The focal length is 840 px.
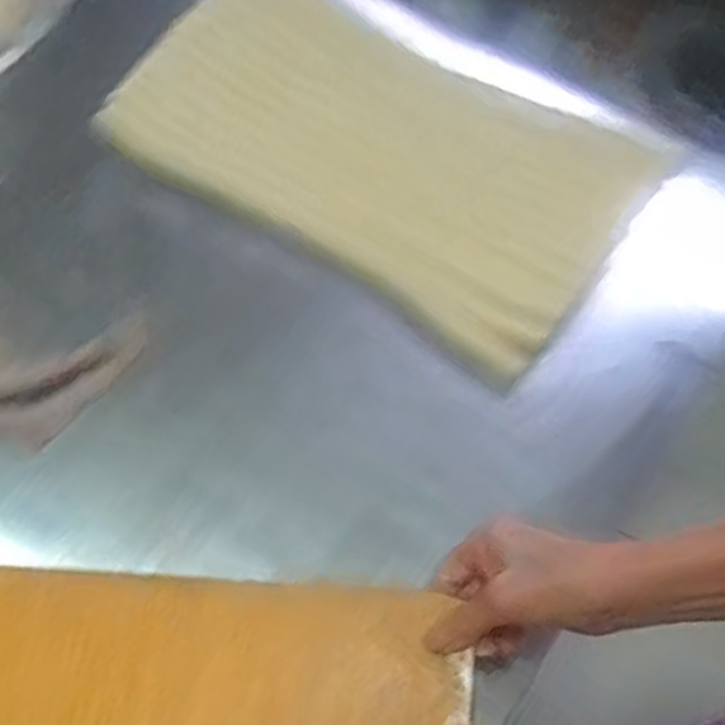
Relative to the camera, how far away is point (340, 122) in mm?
760

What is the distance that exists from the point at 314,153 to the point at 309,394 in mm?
221

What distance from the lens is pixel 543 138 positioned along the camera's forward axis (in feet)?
2.41

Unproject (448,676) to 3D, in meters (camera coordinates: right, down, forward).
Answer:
(0.051, 0.186, 0.479)

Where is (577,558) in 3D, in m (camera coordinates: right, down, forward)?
(0.116, 0.107, 0.454)

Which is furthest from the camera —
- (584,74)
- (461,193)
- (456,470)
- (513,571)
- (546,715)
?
(584,74)

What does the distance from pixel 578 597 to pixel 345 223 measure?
1.238ft

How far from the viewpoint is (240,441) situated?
638 millimetres

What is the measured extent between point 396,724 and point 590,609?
132 millimetres

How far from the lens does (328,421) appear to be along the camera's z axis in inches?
25.18

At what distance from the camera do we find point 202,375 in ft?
2.13

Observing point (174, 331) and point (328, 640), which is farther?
point (174, 331)

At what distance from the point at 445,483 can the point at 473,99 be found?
1.133 feet

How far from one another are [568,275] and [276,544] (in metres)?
0.30

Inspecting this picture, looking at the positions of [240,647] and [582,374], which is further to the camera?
[582,374]

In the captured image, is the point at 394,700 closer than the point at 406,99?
Yes

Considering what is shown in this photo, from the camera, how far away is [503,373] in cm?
65.0

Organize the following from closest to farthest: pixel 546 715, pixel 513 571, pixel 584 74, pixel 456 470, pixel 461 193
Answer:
pixel 513 571
pixel 456 470
pixel 461 193
pixel 546 715
pixel 584 74

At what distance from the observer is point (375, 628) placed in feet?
1.63

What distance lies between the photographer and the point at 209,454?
63.5 cm

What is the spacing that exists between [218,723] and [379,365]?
0.29 meters

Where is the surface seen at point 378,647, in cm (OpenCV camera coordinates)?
(1.0, 17.3, 49.1)

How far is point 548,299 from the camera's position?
658mm
